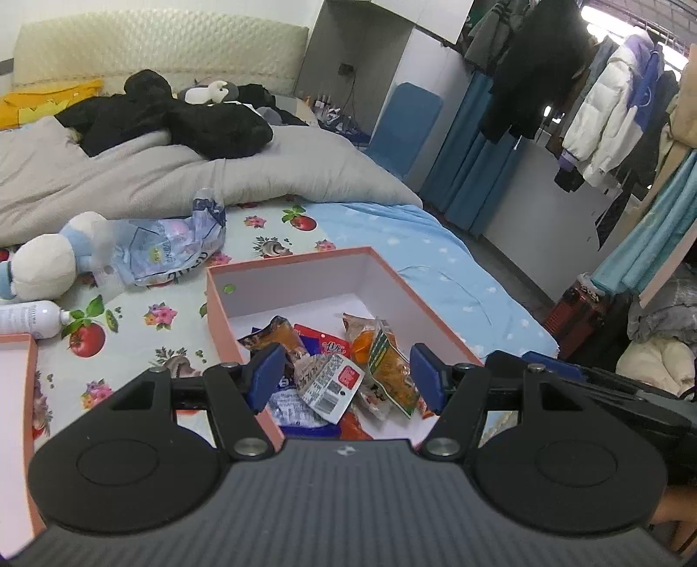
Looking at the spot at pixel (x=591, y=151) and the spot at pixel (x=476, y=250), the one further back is the spot at pixel (x=476, y=250).
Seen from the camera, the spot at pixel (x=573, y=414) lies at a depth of 6.1cm.
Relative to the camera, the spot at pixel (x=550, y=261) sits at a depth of 201.4cm.
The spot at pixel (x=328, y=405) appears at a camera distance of 39.7cm.
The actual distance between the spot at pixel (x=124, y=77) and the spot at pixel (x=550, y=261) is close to 294.1cm.
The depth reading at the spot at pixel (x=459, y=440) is 6.2cm.
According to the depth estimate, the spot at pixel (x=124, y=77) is 120.3cm from the camera.
